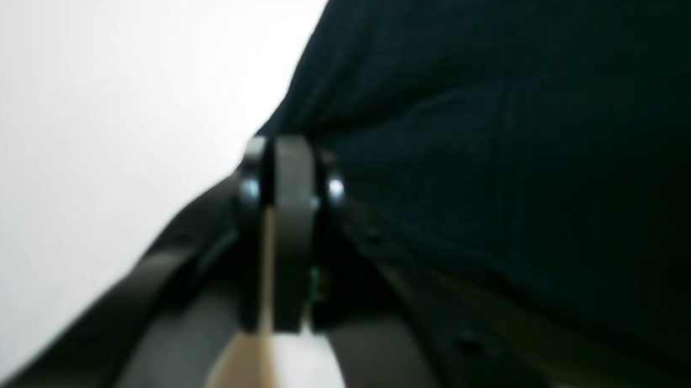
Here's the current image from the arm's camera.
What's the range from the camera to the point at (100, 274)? 0.168 m
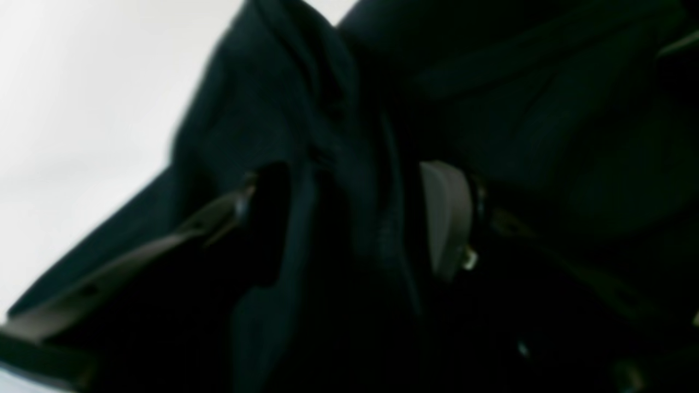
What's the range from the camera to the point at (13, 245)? 0.176 m
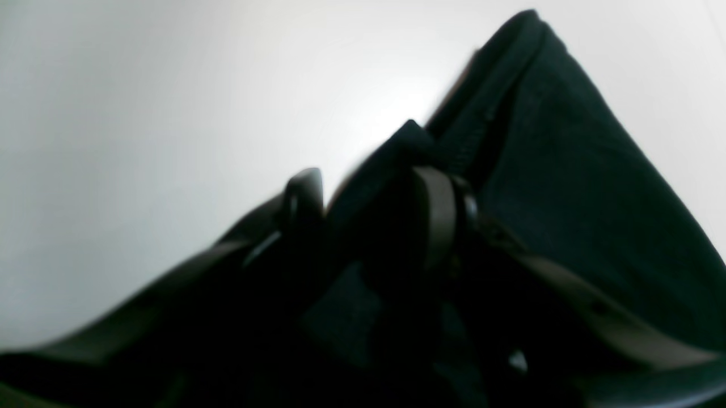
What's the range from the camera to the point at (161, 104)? 0.122 m
